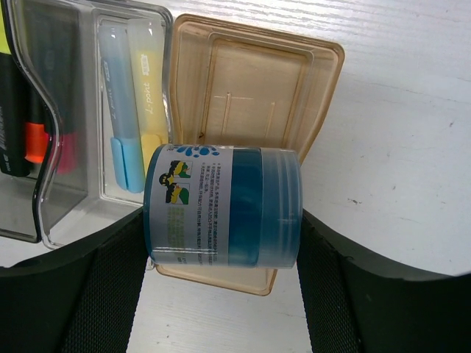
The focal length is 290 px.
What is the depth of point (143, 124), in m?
0.206
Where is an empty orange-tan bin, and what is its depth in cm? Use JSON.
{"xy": [254, 95], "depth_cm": 20.5}
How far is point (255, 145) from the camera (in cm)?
22.0
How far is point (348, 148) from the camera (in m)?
0.214
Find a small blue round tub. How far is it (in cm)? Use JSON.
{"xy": [224, 206], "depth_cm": 12.5}
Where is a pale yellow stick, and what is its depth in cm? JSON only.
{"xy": [151, 95], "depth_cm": 19.8}
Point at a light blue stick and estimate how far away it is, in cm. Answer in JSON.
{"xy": [118, 110], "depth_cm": 20.2}
